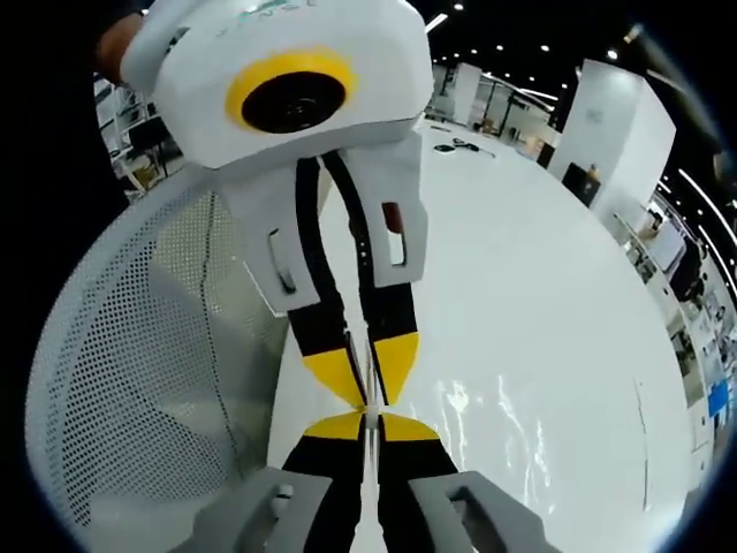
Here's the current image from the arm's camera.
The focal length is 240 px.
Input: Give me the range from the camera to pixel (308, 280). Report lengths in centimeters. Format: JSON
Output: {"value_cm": 9.4}
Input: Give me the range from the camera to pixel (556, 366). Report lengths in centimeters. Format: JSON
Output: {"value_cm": 22.8}
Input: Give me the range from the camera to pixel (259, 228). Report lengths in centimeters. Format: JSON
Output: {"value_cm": 8.0}
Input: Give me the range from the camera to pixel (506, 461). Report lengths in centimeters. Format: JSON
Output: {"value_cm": 15.9}
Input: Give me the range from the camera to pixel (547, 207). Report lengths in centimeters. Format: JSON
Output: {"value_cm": 56.5}
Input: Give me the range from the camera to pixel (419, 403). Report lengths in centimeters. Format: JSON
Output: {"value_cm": 19.1}
